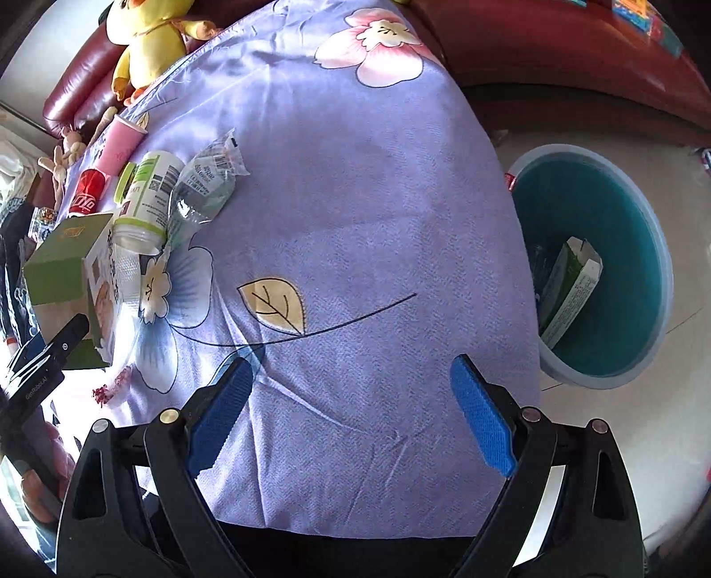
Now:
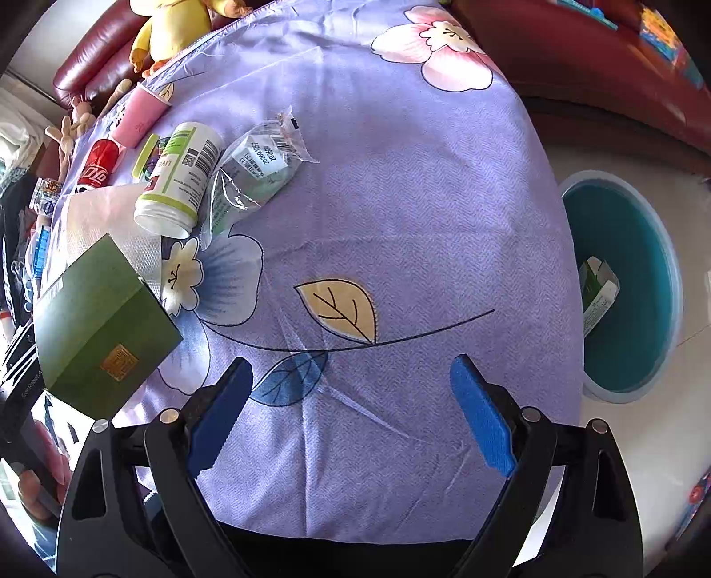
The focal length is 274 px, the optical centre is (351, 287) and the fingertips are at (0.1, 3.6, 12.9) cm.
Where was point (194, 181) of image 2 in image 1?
[160, 203]
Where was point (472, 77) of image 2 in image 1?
[402, 69]
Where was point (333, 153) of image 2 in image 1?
[271, 162]
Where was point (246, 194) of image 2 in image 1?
[197, 210]
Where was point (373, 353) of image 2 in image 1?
[303, 343]
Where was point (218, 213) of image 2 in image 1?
[174, 229]
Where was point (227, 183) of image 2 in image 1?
[180, 202]
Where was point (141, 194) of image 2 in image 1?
[118, 219]
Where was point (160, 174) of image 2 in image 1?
[131, 199]
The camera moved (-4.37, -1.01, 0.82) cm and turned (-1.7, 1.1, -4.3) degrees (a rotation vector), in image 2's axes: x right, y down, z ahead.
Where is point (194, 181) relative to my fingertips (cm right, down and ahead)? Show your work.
Match in image 1: (160, 203)
Lens distortion: too large to triangulate
Depth ≈ 16.7 cm
Right of the camera ≈ -11.5 cm
Down from the camera ≈ -7.8 cm
From the fingertips = (right, down, depth) - fingertips = (-11.5, -7.8, 16.7) - (0.1, 3.6, 12.9) = (-11.6, -11.4, 3.8) cm
Is that point where the fingertips would close? no
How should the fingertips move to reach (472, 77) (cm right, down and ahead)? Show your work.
Match in image 1: (402, 69)
Lens distortion: too large to triangulate
Depth ≈ 15.3 cm
Right of the camera ≈ 9.6 cm
Down from the camera ≈ -16.7 cm
From the fingertips = (right, down, depth) - fingertips = (9.6, -16.7, 15.3) - (0.1, 3.6, 12.9) = (9.5, -20.3, 2.4) cm
Is that point where the fingertips would close? no
